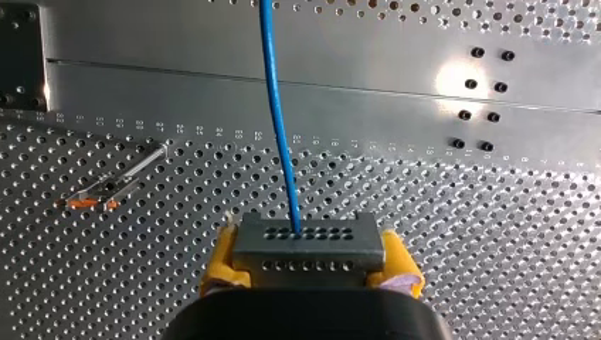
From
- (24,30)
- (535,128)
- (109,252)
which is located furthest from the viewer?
(109,252)

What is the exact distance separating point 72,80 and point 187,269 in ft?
0.755

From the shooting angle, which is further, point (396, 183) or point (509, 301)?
point (509, 301)

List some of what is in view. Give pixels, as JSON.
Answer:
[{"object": "small grey metal connector", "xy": [308, 240]}]

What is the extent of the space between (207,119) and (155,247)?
15.7cm

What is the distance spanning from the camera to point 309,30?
409 mm

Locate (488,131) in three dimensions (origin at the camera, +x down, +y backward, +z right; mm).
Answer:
(-52, -439, 191)

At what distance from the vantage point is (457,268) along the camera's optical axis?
487 mm

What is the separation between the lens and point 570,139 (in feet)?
1.453

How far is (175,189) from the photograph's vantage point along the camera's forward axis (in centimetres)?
45.6

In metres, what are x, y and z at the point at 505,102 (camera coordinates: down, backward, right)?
(-0.080, -0.431, 0.204)

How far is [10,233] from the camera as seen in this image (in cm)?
46.8

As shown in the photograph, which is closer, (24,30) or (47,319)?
(24,30)

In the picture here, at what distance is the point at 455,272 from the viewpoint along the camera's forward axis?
0.489 metres

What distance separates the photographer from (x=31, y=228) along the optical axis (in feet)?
1.541

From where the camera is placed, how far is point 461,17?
1.333 ft

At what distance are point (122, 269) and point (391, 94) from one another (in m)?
0.353

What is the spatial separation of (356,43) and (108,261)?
1.168 feet
